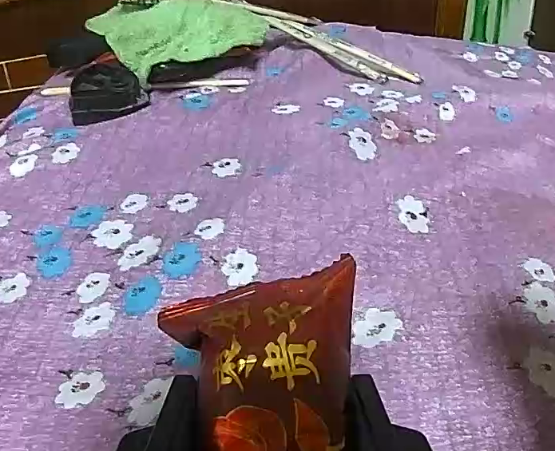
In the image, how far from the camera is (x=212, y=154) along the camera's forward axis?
33.2 centimetres

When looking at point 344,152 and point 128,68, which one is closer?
point 344,152

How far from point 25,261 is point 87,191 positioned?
0.068 m

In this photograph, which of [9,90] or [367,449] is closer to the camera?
[367,449]

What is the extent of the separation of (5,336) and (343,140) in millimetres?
251

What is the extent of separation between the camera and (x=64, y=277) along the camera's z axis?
0.776 feet

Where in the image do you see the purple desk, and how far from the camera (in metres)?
[318, 187], 0.297 metres

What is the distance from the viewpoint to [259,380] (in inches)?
3.84

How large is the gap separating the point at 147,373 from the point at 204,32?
0.321m

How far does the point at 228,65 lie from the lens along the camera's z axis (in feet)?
1.480

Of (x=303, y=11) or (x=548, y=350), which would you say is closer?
(x=548, y=350)

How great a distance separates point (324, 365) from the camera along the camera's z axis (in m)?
0.101

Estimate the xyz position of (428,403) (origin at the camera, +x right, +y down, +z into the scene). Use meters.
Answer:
(0.060, 0.069, 0.178)

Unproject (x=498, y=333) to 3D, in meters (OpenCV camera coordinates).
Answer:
(0.102, 0.048, 0.206)

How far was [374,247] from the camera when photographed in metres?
0.251

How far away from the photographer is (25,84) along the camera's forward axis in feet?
2.313

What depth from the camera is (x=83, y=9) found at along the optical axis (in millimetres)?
632

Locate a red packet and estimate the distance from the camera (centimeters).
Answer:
(274, 410), 9.5 centimeters

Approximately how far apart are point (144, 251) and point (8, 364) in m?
0.093
